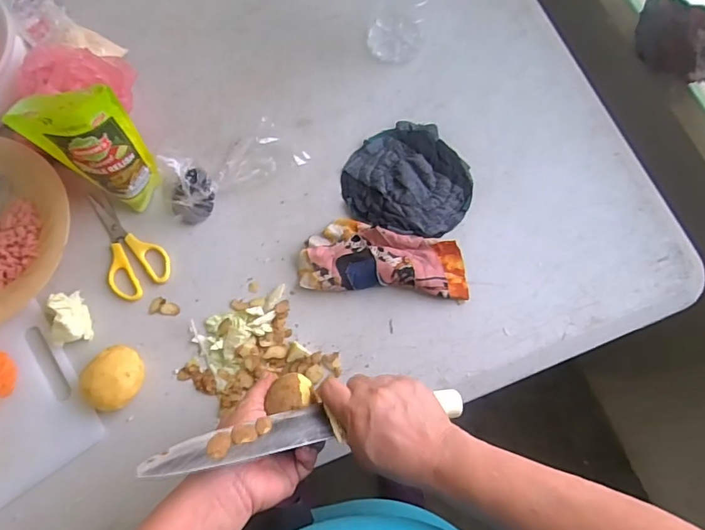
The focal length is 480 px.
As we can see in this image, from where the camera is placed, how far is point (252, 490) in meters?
0.353

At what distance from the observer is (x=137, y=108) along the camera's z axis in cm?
58.6

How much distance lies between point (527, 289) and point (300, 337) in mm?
256

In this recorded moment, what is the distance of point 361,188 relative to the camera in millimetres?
562

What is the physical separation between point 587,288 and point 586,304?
0.018 m

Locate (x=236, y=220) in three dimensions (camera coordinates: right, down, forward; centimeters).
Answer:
(-13.6, -5.2, 56.0)

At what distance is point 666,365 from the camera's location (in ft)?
2.751

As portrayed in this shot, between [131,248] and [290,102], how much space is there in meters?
0.260

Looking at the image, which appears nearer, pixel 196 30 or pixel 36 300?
pixel 36 300

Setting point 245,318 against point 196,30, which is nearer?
point 245,318

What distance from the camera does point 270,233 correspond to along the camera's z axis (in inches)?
21.92

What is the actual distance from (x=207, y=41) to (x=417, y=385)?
0.512m

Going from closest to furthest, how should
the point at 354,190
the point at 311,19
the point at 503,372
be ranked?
the point at 503,372
the point at 354,190
the point at 311,19

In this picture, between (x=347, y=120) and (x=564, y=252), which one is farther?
(x=347, y=120)

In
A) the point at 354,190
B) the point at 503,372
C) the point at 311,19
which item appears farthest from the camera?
the point at 311,19

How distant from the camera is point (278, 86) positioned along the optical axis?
0.609m

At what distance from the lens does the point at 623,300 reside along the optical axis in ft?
1.689

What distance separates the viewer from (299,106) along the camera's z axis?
23.61 inches

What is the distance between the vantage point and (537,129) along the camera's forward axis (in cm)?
57.0

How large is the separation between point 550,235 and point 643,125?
311mm

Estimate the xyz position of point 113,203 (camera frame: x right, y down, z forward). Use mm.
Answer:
(-284, -73, 570)

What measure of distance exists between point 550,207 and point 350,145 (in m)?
0.245

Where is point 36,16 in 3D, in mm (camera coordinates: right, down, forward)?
(-372, -292, 563)
